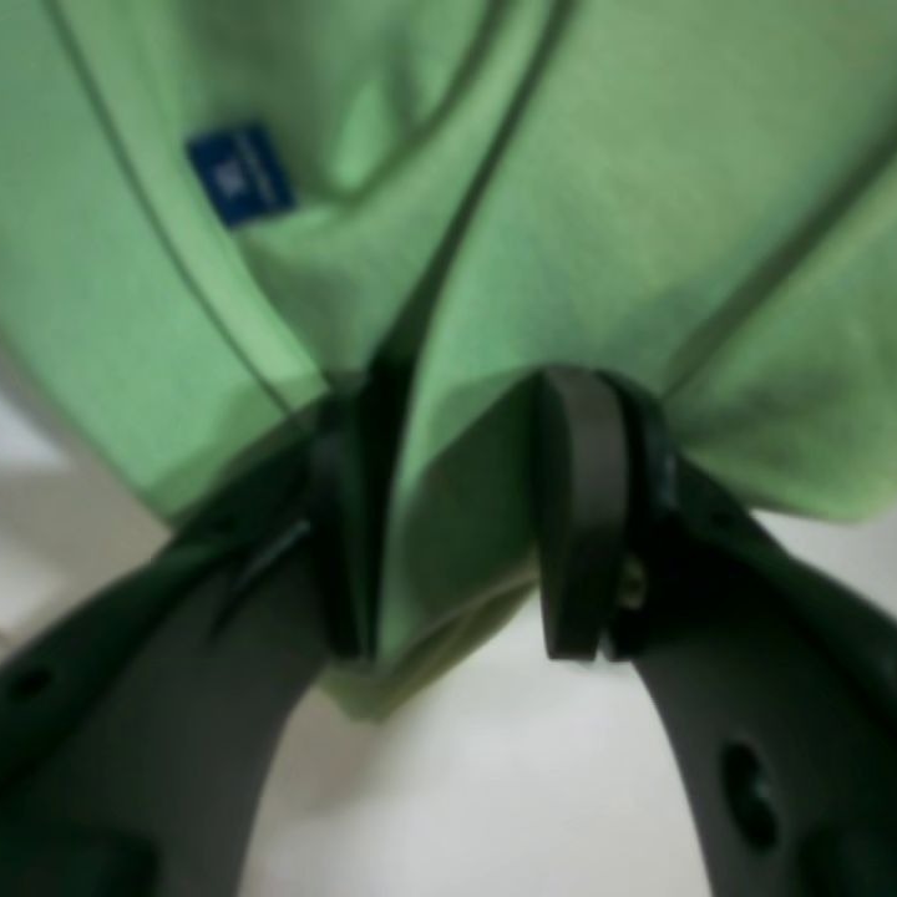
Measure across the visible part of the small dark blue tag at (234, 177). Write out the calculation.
Physical size ≈ 1.3 cm
Endpoints: (206, 191), (277, 158)
Apparent size = sqrt((277 - 206)^2 + (191 - 158)^2) = 78 px
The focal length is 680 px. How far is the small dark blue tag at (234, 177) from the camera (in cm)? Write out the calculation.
Distance = focal length * physical size / apparent size = 680 * 1.3 / 78 = 11.3 cm
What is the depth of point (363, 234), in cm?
11.0
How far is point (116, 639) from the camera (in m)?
0.06
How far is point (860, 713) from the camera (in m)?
0.06
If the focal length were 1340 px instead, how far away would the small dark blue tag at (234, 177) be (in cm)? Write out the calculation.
Distance = focal length * physical size / apparent size = 1340 * 1.3 / 78 = 22.3 cm
